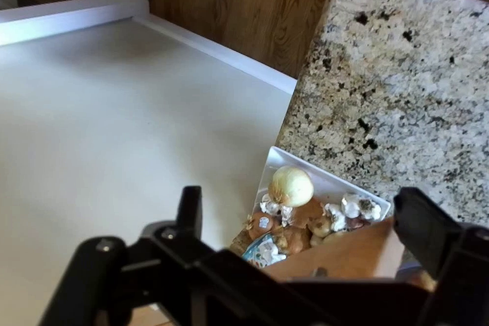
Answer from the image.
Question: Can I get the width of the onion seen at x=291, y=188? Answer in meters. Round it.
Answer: Approximately 0.09 m.

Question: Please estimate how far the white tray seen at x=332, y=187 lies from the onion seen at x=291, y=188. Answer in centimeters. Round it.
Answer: 9 cm or so.

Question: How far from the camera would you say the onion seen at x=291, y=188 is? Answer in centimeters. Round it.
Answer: Approximately 75 cm.

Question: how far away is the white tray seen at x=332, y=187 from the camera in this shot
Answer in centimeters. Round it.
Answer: About 76 cm from the camera.

